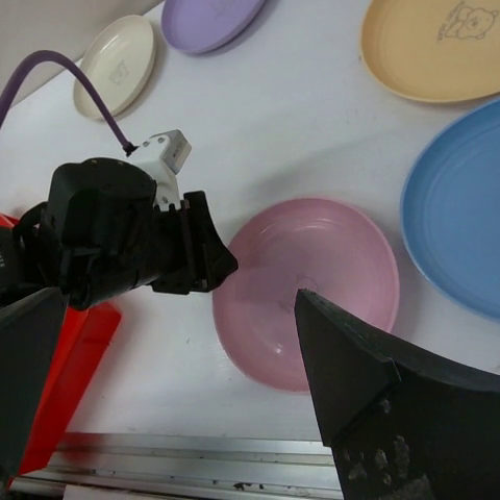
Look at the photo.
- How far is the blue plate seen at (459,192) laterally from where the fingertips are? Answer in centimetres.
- 25 centimetres right
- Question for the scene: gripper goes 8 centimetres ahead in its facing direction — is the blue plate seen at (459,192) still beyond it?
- yes
